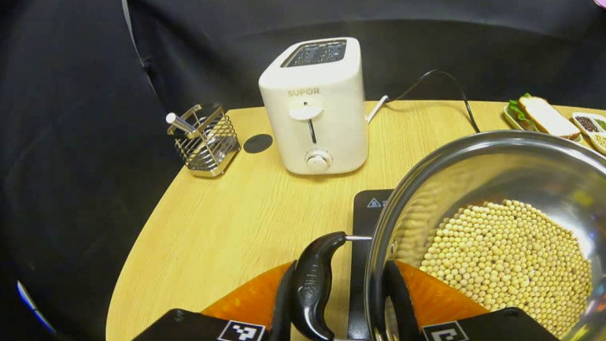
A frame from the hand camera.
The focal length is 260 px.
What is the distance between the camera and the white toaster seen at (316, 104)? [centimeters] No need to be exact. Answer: I'd estimate 25 centimeters.
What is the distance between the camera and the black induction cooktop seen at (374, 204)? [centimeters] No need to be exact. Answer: I'd estimate 23 centimeters.
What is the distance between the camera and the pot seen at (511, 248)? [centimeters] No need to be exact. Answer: I'd estimate 14 centimeters.
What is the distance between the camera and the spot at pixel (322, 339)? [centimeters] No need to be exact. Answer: I'd estimate 9 centimeters.
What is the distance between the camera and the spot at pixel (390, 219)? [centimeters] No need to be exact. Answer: I'd estimate 14 centimeters.
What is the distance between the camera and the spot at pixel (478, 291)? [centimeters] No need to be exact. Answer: I'd estimate 13 centimeters.
